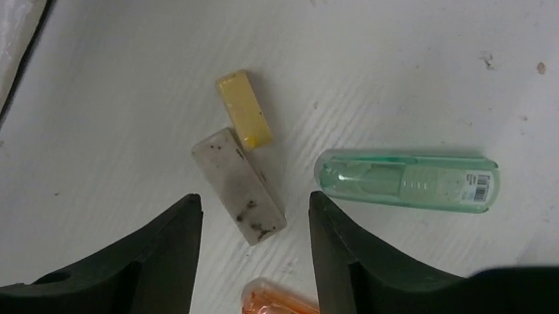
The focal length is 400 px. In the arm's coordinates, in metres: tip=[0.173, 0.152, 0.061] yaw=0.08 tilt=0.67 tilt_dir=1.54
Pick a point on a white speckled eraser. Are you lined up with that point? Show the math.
White speckled eraser: at (219, 155)
Going straight down, the gripper lands at: (251, 179)
Offset right in the picture ~ -0.014 m
Offset up in the picture ~ 0.011 m
Picture right, in the arm's axes = (cos(yaw), sin(yaw)) = (cos(0.08), sin(0.08)) = (0.997, 0.080)
Picture up, in the arm's axes = (-sin(yaw), cos(yaw)) = (-0.080, 0.997)
Move = offset right * picture right + offset up * picture up = -0.014 * (0.997, 0.080) + 0.011 * (-0.080, 0.997) = (-0.015, 0.010) m
Target = tip + move = (0.173, 0.152) + (-0.015, 0.010) = (0.158, 0.162) m
Length of the move = sqrt((-0.015)**2 + 0.010**2) = 0.018 m
Lined up (within 0.02 m)? 0.018 < 0.02, so yes
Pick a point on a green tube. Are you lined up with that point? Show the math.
Green tube: at (455, 184)
Going straight down, the gripper lands at: (251, 179)
Offset right in the picture ~ 0.094 m
Offset up in the picture ~ -0.006 m
Picture right, in the arm's axes = (cos(yaw), sin(yaw)) = (cos(0.08), sin(0.08)) = (0.997, 0.080)
Picture up, in the arm's axes = (-sin(yaw), cos(yaw)) = (-0.080, 0.997)
Move = offset right * picture right + offset up * picture up = 0.094 * (0.997, 0.080) + (-0.006) * (-0.080, 0.997) = (0.094, 0.002) m
Target = tip + move = (0.173, 0.152) + (0.094, 0.002) = (0.267, 0.154) m
Length of the move = sqrt(0.094**2 + 0.002**2) = 0.094 m
Lined up (within 0.02 m)? 0.094 >= 0.02, so no
